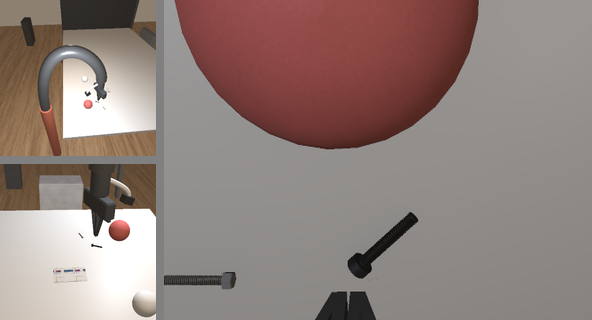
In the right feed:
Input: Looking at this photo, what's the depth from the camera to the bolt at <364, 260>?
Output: About 14.6 centimeters from the camera.
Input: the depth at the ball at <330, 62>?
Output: About 6.2 centimeters.
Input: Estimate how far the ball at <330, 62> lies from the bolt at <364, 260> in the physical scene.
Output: About 10.2 centimeters apart.
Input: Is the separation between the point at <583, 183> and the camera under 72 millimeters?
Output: nope
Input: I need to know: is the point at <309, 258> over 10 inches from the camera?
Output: nope
